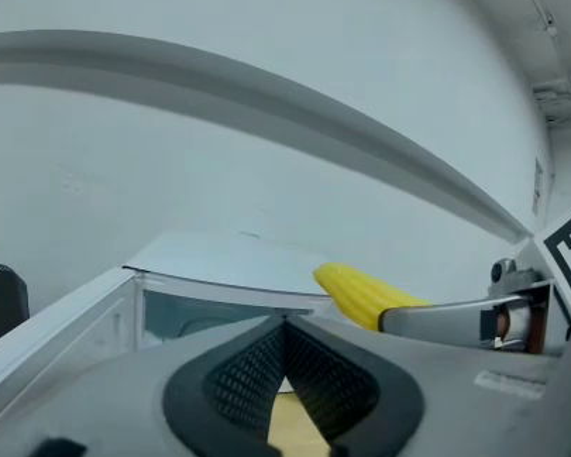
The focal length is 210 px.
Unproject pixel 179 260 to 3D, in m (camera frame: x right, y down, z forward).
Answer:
(-0.182, 0.057, 0.343)

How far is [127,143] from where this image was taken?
23.22 inches

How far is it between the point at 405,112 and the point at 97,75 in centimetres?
117.7

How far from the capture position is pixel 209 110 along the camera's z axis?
65.5cm

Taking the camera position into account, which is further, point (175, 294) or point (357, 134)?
point (357, 134)

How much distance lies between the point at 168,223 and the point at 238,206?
0.834ft

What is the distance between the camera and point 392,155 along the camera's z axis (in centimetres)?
90.4

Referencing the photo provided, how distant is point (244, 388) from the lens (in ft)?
0.237

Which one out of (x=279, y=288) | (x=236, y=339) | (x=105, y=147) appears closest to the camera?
(x=236, y=339)

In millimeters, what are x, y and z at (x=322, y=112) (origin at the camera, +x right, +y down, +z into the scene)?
(140, -435, 726)

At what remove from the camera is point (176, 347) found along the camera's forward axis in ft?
0.234

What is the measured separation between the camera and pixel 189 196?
26.90 inches

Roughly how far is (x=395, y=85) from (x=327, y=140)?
34.8 cm

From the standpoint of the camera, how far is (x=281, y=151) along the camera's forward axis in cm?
75.3

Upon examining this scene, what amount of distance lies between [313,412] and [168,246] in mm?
401

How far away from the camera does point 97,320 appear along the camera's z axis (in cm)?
17.9

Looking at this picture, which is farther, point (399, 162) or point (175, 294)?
point (399, 162)

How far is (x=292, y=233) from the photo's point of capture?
32.03 inches

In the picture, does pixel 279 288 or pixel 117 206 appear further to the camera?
pixel 117 206

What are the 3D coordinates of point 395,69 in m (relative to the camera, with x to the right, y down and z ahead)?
(0.439, -0.615, 0.658)

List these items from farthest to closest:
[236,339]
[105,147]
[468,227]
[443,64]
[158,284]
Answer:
1. [468,227]
2. [443,64]
3. [105,147]
4. [158,284]
5. [236,339]

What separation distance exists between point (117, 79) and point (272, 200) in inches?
29.16

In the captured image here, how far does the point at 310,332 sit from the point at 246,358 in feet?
0.102
